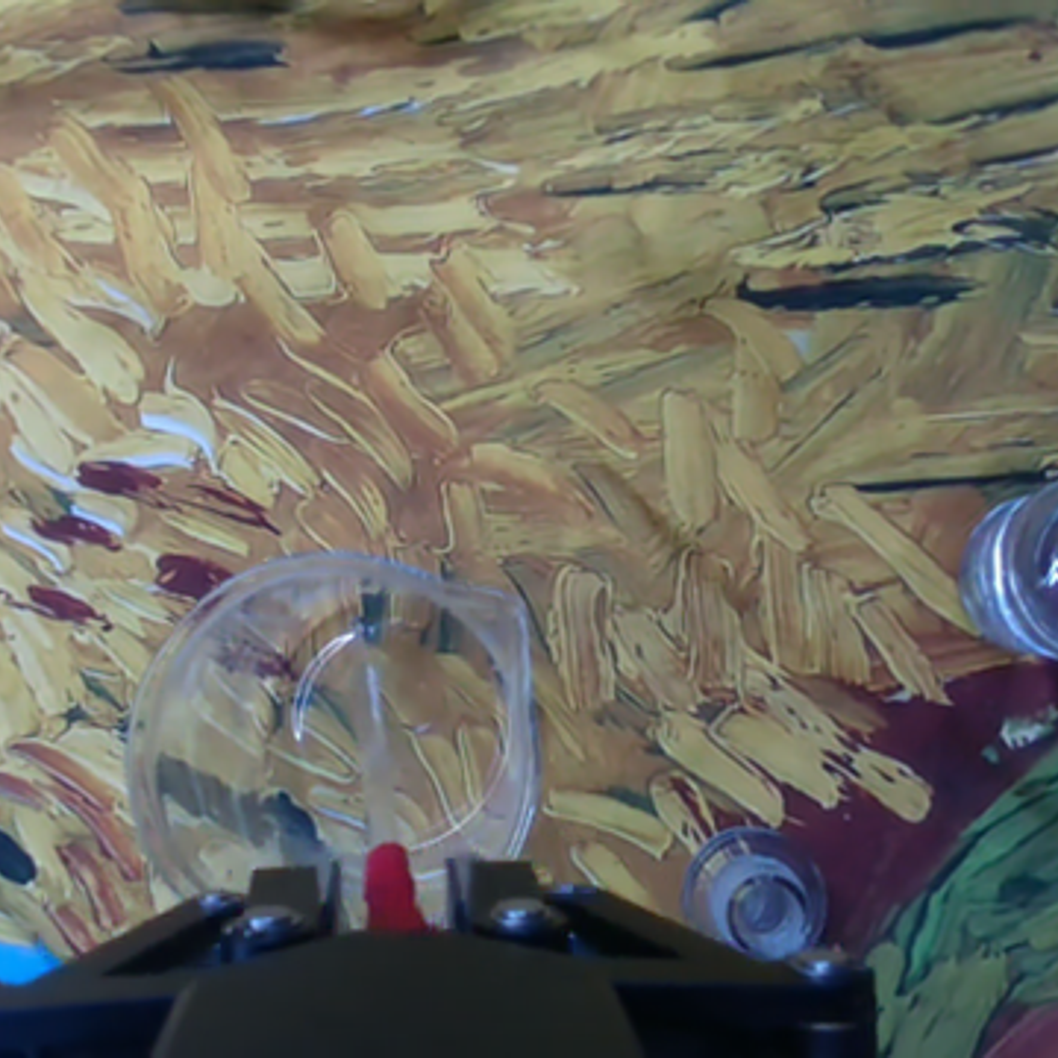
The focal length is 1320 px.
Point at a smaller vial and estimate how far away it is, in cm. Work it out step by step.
Pixel: (750, 883)
Edges: (695, 858), (822, 925)
Apparent size = √((822 − 695)² + (925 − 858)²) = 144 px
True size ≈ 3.8 cm
Distance = focal length × true size ÷ apparent size = 1320 × 3.8 ÷ 144 = 34.8 cm
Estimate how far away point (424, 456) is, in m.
0.385
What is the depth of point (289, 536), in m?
0.387
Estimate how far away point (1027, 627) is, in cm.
32.7
